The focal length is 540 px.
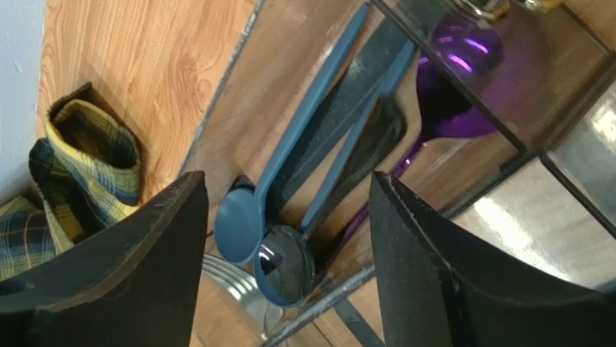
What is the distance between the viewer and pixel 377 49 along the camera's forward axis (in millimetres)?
205

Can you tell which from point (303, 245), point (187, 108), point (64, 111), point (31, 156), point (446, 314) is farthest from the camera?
point (31, 156)

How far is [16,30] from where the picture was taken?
378 mm

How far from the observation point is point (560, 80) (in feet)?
0.43

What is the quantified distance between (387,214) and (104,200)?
360 millimetres

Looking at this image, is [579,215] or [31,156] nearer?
[579,215]

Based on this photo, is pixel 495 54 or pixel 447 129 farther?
pixel 447 129

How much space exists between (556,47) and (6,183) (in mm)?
557

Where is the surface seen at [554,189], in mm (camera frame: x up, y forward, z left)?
(-5, 189, -84)

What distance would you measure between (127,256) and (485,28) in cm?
9.6

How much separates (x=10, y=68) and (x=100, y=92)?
3.55 inches

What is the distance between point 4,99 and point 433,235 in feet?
1.44

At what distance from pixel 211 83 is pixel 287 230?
0.09 metres

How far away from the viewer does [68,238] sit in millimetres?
454

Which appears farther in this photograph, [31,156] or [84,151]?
[31,156]

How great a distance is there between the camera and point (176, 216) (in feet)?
0.37

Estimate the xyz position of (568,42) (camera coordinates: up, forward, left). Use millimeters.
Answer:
(35, 145, -70)

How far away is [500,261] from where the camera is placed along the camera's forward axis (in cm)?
8.8

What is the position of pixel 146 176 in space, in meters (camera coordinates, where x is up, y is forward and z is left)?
(-0.002, 0.390, 0.118)

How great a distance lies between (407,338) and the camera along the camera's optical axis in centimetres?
10.6

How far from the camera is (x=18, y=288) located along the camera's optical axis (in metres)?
0.07

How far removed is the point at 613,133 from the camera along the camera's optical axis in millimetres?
167

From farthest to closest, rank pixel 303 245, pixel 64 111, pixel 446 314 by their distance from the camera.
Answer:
pixel 64 111, pixel 303 245, pixel 446 314
